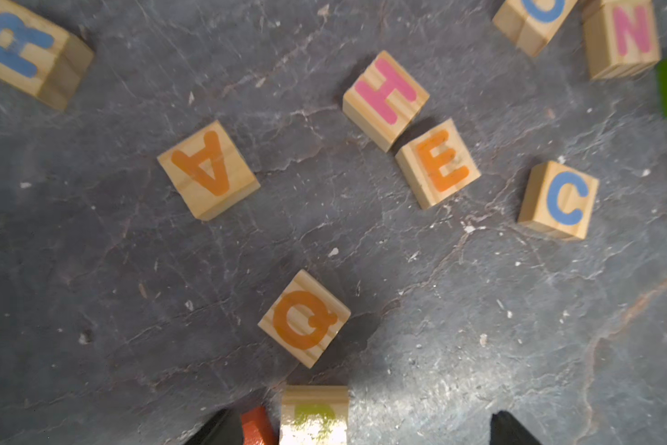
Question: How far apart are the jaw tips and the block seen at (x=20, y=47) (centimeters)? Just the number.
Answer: 19.1

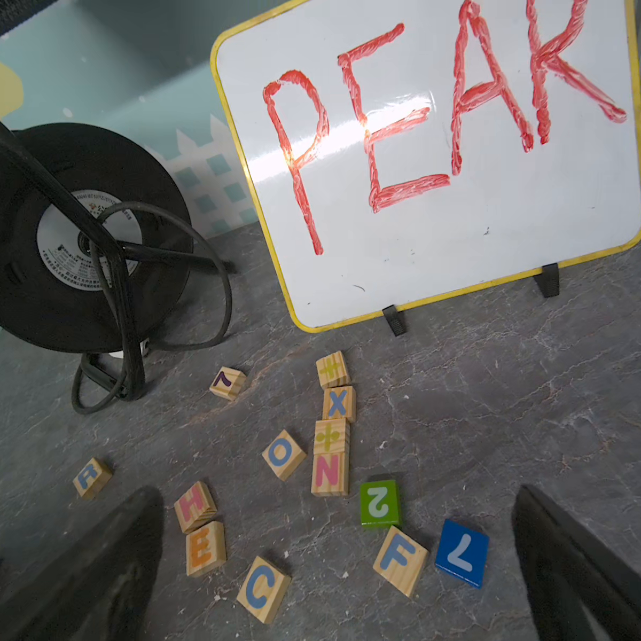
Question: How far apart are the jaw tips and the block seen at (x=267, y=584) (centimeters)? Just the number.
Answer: 23.8

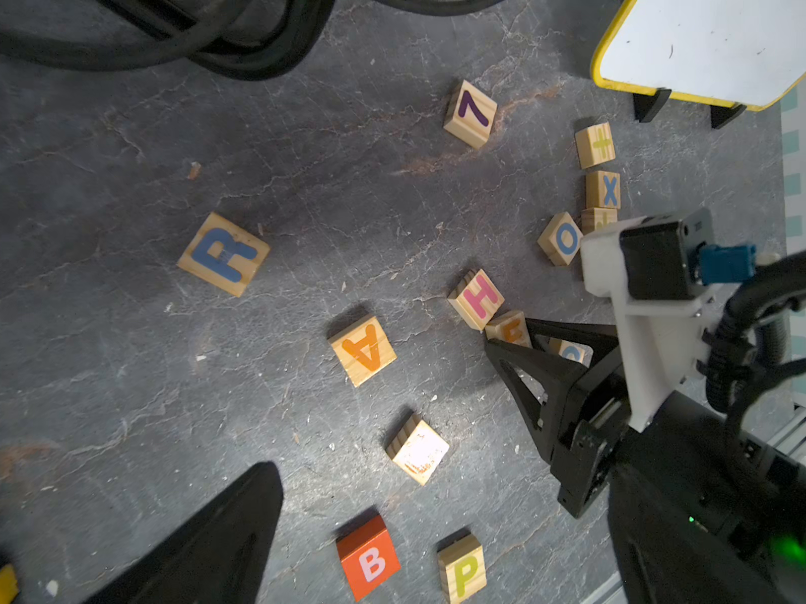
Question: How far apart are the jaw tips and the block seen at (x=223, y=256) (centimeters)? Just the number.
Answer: 14.5

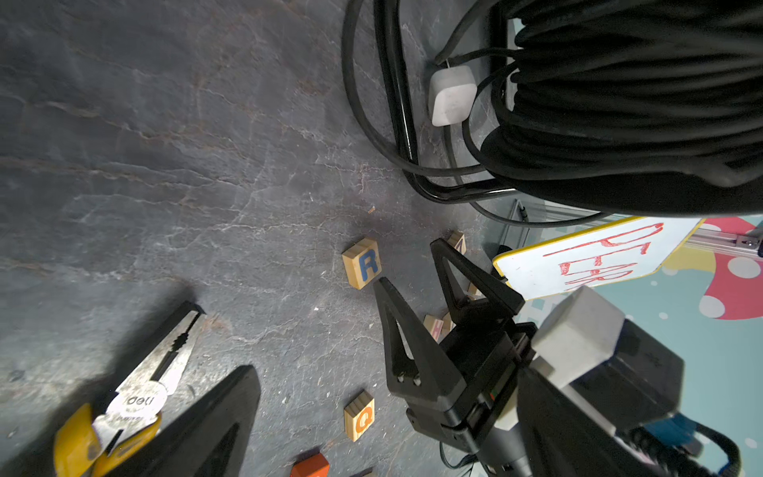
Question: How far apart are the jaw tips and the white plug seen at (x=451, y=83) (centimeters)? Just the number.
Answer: 21.6

